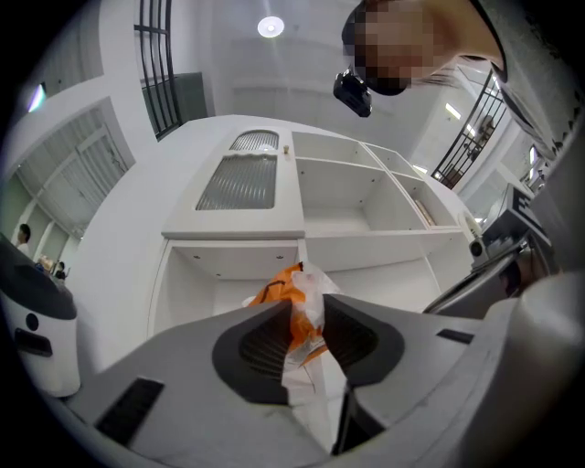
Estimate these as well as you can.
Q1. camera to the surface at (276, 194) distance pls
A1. About 301 mm

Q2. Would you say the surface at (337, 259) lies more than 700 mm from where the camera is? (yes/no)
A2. No

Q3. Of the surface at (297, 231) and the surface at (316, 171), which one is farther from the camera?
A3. The surface at (316, 171)

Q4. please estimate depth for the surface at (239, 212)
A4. About 262 mm

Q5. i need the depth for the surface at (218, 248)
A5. About 237 mm

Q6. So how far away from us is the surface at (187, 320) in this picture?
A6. About 226 mm

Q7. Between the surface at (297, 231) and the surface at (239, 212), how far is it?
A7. About 123 mm

